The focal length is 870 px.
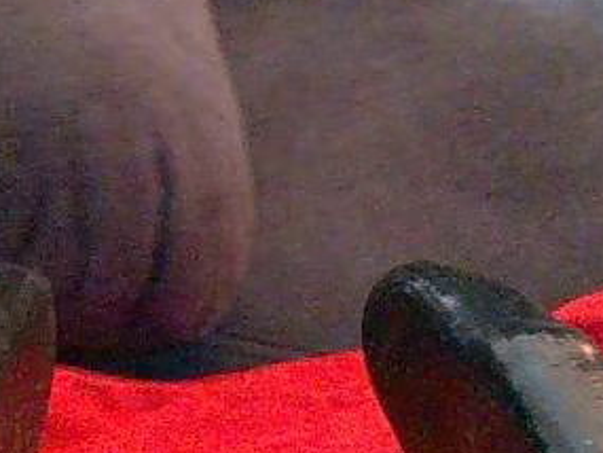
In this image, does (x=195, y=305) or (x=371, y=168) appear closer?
(x=195, y=305)

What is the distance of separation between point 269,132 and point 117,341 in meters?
0.15

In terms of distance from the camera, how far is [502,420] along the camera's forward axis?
74 mm

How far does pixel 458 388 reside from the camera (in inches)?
3.30

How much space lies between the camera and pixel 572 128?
0.40 metres

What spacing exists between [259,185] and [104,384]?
167mm

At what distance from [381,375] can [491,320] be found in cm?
2.7

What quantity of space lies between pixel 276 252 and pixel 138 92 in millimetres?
113

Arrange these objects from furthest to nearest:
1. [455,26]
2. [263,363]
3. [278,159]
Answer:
1. [455,26]
2. [278,159]
3. [263,363]

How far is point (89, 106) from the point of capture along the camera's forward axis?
0.23 metres

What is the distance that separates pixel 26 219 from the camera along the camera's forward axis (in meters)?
0.21

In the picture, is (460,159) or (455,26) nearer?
(460,159)

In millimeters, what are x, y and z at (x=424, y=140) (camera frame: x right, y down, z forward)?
(52, -37, 382)

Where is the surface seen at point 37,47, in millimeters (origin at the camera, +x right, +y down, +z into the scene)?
(-70, -48, 220)

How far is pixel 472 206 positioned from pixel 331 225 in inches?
2.37

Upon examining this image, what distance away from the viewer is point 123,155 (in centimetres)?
23.1

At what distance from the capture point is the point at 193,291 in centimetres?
25.9

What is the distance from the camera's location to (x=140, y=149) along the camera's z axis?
0.773ft

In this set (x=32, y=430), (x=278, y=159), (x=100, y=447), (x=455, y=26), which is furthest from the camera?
(x=455, y=26)

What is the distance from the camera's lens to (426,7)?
45.9cm

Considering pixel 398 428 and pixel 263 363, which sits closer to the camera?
pixel 398 428

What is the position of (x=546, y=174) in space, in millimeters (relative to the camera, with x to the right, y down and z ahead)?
(102, -22, 378)

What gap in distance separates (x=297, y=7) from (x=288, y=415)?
1.005 feet
